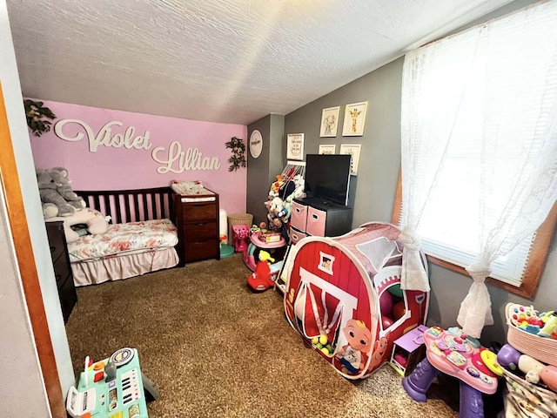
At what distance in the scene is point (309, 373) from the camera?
1493 millimetres

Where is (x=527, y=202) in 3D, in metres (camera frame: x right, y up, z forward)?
(1.27, 0.03, 1.14)

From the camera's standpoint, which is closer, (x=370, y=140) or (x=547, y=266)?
(x=547, y=266)

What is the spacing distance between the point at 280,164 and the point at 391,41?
1.91 meters

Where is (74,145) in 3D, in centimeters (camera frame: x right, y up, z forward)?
(-237, 73, 261)

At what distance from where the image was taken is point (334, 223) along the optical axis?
214cm

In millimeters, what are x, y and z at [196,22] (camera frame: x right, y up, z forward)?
(-477, 1084, 1309)

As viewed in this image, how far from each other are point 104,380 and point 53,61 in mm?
2137

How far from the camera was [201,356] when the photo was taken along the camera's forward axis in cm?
158

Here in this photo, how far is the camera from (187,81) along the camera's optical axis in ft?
6.63

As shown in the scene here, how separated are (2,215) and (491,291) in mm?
2277

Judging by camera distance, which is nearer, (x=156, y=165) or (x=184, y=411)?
(x=184, y=411)

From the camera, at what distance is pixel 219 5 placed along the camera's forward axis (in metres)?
1.20

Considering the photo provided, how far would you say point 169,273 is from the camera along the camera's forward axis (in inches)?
104

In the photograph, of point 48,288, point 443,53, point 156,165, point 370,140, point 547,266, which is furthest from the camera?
point 156,165

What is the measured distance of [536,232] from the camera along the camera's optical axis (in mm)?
1208

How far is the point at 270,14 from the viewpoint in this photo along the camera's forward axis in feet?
4.17

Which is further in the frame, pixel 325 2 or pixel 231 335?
pixel 231 335

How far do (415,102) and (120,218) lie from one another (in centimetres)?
350

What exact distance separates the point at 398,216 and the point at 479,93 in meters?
0.95

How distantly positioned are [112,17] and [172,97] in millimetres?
1156

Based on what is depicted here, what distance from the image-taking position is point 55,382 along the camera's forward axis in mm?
806

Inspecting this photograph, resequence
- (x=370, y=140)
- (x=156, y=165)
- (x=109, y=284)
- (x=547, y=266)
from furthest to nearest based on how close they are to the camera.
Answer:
1. (x=156, y=165)
2. (x=109, y=284)
3. (x=370, y=140)
4. (x=547, y=266)
